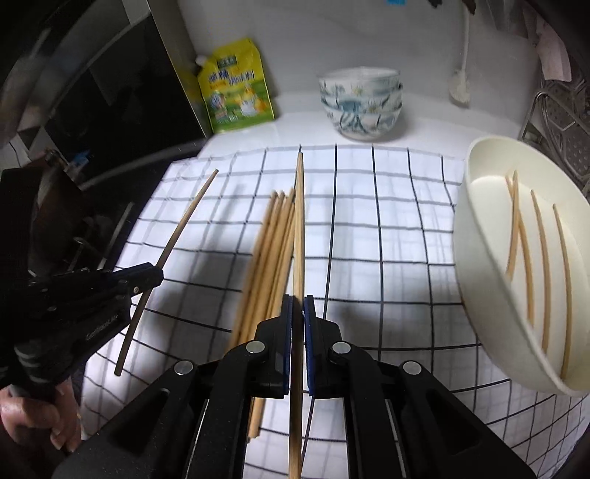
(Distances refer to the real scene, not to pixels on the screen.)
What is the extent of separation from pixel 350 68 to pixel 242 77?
18.9cm

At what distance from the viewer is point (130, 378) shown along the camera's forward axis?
16.5cm

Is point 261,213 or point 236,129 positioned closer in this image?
point 261,213

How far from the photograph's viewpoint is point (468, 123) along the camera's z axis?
0.30m

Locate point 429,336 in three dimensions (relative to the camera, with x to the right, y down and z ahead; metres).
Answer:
(0.110, 0.070, 0.155)

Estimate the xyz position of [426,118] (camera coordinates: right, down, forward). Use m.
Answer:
(0.247, -0.254, 0.324)

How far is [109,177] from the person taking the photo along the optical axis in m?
0.43

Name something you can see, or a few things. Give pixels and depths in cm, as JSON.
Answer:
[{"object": "cream tray", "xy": [479, 265], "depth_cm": 11.9}, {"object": "stacked bowls", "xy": [359, 107], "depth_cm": 23.2}]

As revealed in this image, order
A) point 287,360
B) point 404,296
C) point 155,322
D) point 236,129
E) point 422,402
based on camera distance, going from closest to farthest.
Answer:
point 422,402 < point 287,360 < point 404,296 < point 155,322 < point 236,129

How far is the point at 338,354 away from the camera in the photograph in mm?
75

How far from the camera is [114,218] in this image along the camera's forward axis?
0.31 meters

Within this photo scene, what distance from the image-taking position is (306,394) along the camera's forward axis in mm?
148

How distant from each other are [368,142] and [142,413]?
1.179 ft

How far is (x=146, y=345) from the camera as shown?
186mm

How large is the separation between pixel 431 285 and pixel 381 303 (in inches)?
2.04

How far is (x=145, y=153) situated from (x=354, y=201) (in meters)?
0.47

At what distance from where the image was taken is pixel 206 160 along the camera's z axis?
313mm

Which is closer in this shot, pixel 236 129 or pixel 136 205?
pixel 136 205
